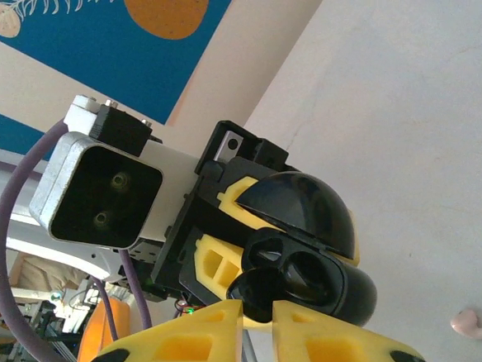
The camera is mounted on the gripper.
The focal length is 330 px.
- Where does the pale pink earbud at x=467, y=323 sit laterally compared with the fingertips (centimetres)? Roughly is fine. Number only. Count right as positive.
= 13
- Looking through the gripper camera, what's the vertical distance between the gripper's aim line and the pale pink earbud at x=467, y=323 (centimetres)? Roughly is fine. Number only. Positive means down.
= 9
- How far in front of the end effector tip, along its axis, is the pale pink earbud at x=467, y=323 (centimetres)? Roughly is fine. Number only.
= 8
